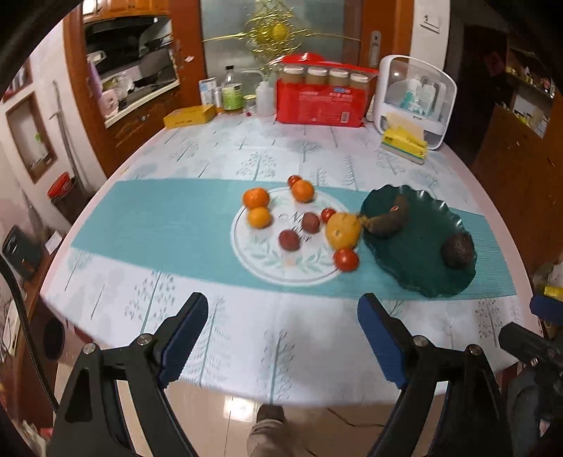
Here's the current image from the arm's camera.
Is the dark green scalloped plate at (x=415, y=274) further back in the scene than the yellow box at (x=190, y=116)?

No.

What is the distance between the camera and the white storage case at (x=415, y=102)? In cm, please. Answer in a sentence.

I'd say 49.0 centimetres.

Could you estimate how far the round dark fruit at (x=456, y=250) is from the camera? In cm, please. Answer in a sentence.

That's 25.3 centimetres.

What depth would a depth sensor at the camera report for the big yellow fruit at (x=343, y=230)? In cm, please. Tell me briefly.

28.5 centimetres.

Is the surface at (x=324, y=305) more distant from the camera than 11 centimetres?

Yes.

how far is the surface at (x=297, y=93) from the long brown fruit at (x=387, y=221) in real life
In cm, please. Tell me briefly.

Approximately 46.7 centimetres.

